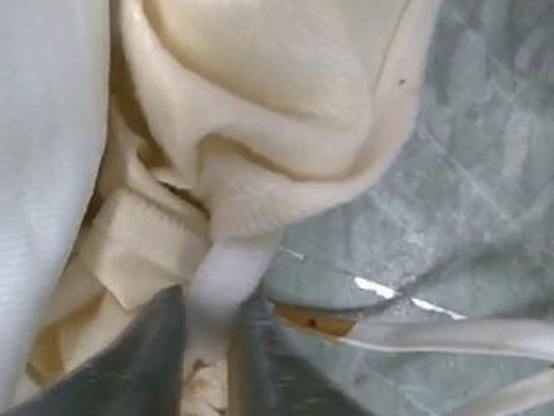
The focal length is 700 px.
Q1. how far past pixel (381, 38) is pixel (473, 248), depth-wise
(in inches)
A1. 4.8 inches

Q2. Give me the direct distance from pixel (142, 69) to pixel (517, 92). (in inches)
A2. 6.4 inches

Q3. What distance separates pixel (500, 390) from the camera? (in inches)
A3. 10.3 inches

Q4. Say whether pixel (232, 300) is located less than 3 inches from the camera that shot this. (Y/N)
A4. N

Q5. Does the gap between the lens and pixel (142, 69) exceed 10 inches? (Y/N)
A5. N

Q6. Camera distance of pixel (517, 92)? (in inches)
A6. 10.0 inches

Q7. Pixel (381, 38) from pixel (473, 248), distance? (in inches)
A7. 5.6 inches

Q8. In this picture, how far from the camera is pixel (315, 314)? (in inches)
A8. 10.4 inches

